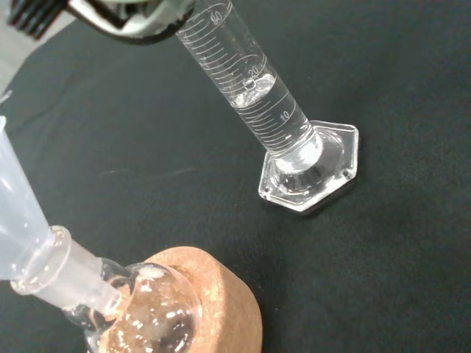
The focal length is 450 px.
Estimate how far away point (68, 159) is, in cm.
44.7
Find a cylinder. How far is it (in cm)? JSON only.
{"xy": [216, 37], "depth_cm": 18.8}
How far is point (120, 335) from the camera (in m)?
0.18
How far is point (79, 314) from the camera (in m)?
0.17
